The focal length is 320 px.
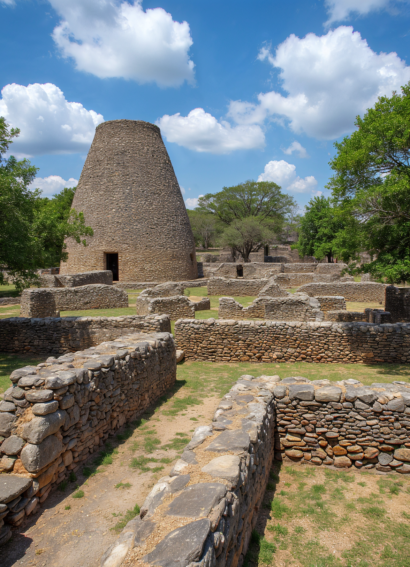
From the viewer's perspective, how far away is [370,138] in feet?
33.2

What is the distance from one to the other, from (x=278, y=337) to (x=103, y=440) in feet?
20.0

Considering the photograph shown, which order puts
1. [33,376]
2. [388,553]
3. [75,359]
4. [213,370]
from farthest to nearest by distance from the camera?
[213,370], [75,359], [33,376], [388,553]

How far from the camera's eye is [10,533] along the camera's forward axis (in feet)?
9.84

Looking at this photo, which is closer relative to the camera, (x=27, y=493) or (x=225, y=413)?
(x=27, y=493)

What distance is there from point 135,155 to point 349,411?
2770 cm

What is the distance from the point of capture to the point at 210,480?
2789 mm

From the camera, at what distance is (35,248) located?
34.9 feet

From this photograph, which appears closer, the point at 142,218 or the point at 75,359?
the point at 75,359

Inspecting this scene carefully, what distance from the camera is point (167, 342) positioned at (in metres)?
7.47

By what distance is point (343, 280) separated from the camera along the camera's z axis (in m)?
28.4

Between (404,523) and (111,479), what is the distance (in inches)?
138

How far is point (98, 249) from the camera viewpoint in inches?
1067

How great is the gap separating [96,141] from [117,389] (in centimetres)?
2877

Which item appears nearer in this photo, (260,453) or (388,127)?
(260,453)

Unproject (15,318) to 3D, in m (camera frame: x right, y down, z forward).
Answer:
(-6.23, 1.14, 10.38)

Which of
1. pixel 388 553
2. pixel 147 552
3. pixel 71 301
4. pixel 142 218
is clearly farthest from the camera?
pixel 142 218

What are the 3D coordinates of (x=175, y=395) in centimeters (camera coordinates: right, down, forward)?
(-68, 256, 718)

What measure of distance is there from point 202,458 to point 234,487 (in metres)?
0.57

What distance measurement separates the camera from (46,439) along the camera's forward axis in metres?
3.66

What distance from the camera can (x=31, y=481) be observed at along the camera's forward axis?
3367 millimetres

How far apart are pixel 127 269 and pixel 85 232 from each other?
35.6 feet

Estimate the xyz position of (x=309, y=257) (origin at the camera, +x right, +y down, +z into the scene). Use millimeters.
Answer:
(15734, -3874, 47688)
